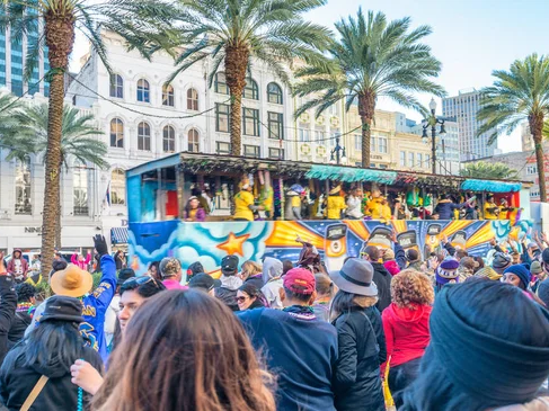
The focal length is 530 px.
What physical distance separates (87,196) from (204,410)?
38879 mm

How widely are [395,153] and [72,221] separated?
32.6 metres

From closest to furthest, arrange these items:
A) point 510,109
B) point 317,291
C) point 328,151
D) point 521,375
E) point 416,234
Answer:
point 521,375
point 317,291
point 416,234
point 510,109
point 328,151

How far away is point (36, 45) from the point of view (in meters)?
18.3

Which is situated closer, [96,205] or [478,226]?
[478,226]

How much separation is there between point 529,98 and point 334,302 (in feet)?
87.5

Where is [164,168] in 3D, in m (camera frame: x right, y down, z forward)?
(-3.02, -1.02, 14.61)

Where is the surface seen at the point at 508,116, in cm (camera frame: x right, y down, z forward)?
(1238, -470, 2807)

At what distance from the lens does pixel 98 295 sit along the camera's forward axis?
527 cm

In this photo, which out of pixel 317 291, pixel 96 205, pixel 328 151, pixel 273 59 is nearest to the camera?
pixel 317 291

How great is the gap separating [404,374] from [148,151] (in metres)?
37.0

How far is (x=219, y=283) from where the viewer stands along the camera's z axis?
25.3 feet

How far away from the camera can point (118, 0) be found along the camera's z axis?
1605 centimetres

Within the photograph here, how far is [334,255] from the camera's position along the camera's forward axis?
15573 millimetres

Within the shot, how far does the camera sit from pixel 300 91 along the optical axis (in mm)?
24757

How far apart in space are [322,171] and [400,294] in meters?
11.8

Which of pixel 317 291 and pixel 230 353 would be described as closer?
pixel 230 353

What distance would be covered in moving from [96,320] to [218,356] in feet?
13.3

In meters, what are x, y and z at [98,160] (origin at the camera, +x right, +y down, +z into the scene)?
(-10.58, -2.71, 32.14)

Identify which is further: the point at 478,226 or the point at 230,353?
the point at 478,226

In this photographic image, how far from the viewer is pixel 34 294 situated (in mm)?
6055

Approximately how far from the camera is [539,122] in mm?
27306

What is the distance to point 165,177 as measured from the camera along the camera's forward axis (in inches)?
591
